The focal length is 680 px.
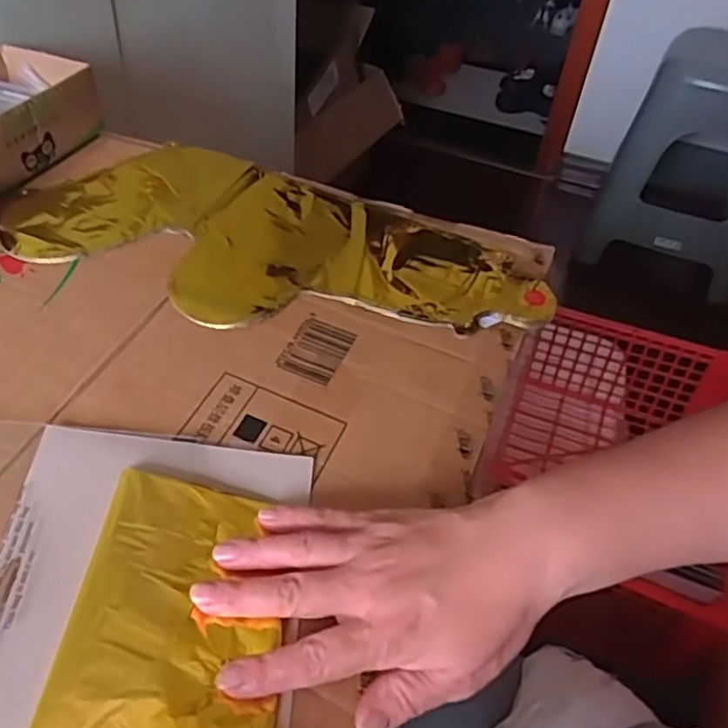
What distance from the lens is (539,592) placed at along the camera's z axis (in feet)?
1.105

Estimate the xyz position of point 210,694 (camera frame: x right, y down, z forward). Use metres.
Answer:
(-0.072, 0.152, 0.319)

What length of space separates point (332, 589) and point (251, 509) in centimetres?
7.0

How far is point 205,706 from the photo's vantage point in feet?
1.035

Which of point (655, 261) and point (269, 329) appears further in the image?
point (655, 261)

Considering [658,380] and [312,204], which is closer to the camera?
[312,204]

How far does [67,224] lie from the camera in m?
0.552

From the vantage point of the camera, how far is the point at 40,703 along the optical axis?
11.97 inches

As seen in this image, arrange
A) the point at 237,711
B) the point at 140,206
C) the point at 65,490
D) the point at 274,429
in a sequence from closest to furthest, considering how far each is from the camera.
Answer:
the point at 237,711, the point at 65,490, the point at 274,429, the point at 140,206

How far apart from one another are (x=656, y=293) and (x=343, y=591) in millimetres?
1902

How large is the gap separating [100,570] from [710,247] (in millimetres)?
1916

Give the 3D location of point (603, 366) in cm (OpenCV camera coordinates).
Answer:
(32.1, 0.0, 98.8)

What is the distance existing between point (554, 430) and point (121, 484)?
0.729 meters

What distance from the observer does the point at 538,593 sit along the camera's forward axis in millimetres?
337

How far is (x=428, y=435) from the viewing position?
1.437 feet

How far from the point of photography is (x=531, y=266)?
0.571 metres

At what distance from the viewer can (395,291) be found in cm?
52.4

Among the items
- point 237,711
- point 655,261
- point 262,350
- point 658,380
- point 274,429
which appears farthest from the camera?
point 655,261

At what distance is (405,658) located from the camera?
0.325 meters

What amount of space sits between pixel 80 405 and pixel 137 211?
0.702 feet

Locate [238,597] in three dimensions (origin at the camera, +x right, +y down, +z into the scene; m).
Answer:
(-0.063, 0.114, 0.339)

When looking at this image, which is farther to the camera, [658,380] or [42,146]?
[658,380]

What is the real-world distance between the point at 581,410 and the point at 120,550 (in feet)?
2.598
